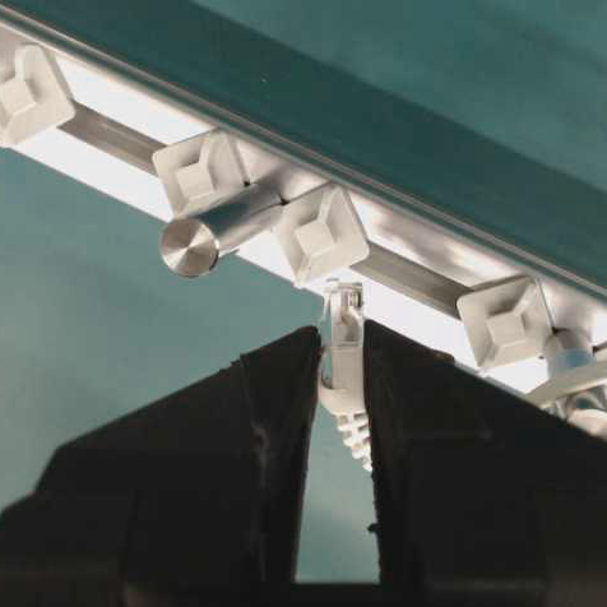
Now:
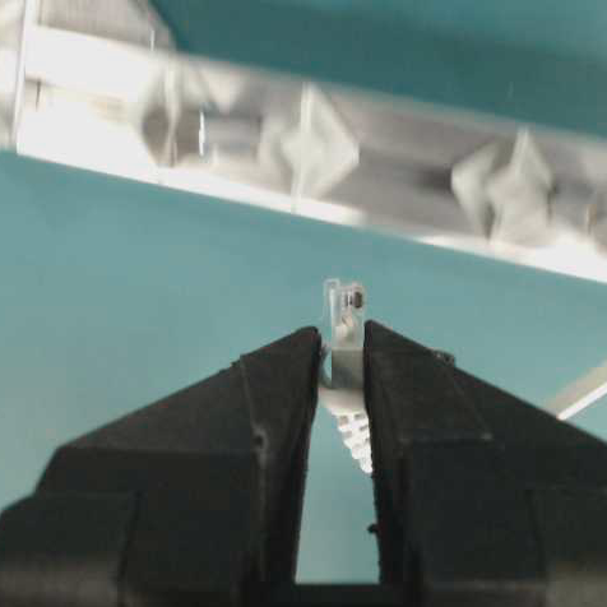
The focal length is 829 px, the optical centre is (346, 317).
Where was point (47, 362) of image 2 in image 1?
out of view
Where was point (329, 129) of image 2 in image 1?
[49, 101]
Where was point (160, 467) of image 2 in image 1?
on the gripper
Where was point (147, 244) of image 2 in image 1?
out of view
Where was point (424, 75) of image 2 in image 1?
[188, 61]
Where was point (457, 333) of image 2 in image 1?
[185, 311]
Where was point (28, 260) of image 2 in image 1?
out of view
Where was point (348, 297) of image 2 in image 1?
moved
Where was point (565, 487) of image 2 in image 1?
on the gripper
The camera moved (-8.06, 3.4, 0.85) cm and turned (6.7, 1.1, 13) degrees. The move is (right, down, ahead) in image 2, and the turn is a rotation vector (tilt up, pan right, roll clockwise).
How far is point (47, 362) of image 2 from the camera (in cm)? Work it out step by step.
In image 1: out of view, so can't triangulate
Estimated depth ≈ 25.1 cm
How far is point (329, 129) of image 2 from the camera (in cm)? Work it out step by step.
In image 1: (49, 101)
Lens distortion: small
With the camera's turn undone = (49, 101) rotated by (-6.7, -1.1, -13) degrees = (7, 272)
Shift in x = 7 - 329 = -322 px
Pixels from centre = 7 - 346 = -339 px
Depth = (focal length * move right - pixels from centre * move ahead) / shift = (829 * (-8.06) - (-339) * 0.85) / (-322) = (-6681.74 - (-288.15)) / (-322) = -6393.59 / (-322) = 19.9 cm
